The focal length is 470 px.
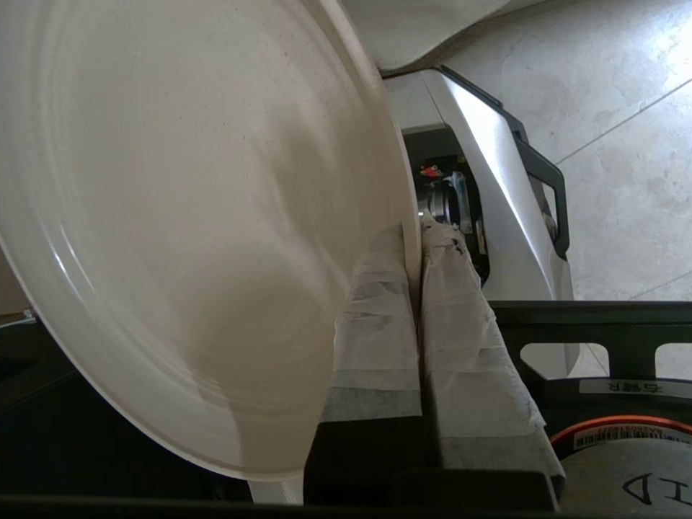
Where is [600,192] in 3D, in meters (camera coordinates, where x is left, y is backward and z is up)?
(-0.514, -0.908, 0.136)

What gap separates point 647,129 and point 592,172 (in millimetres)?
119

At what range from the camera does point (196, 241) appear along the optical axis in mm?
209

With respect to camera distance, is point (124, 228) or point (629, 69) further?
point (629, 69)

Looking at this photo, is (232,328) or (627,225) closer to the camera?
(232,328)

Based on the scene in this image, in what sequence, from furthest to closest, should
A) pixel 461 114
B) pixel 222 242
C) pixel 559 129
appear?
1. pixel 559 129
2. pixel 461 114
3. pixel 222 242

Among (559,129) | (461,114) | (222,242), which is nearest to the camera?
(222,242)

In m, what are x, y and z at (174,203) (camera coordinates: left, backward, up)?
(0.074, -0.207, 0.024)

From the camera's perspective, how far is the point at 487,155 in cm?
75.5

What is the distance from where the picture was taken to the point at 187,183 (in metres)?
0.20

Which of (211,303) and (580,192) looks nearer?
(211,303)

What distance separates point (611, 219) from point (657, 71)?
0.28m

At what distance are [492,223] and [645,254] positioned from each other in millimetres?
389

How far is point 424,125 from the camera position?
30.70 inches

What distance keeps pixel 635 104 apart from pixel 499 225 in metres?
0.37

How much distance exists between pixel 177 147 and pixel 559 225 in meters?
0.71

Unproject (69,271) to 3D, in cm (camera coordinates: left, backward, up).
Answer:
(11.9, -20.9, -0.5)

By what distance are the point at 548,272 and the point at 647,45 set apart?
0.45 m

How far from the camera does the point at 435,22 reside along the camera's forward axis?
63.9cm

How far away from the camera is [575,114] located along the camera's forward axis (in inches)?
34.71

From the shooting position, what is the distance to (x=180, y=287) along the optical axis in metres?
0.21

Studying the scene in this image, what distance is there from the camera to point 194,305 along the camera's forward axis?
0.21 m

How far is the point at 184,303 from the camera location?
214 mm
